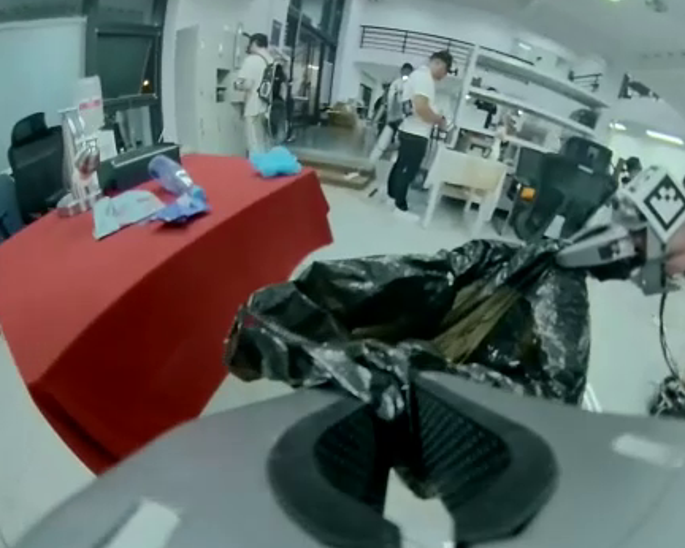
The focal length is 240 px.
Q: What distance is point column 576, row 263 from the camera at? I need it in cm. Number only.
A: 21.6
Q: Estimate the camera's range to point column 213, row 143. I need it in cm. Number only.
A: 274.6
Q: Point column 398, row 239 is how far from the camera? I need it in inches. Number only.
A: 79.4
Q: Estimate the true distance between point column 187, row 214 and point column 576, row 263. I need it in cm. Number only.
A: 64.8
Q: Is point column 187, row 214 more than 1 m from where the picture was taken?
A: No
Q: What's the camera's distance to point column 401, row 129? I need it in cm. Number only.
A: 189.7
